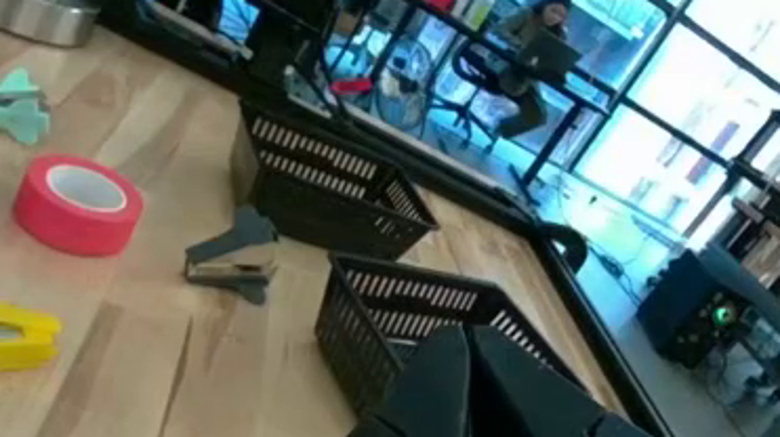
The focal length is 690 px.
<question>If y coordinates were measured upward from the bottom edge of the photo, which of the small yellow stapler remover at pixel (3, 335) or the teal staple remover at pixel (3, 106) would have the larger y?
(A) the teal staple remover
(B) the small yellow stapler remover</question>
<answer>A</answer>
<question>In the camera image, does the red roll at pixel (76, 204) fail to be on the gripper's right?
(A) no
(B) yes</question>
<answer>B</answer>
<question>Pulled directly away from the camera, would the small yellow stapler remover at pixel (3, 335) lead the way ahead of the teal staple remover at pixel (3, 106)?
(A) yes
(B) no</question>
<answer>B</answer>
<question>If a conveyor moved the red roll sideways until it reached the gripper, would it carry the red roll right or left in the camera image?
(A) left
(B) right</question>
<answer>B</answer>
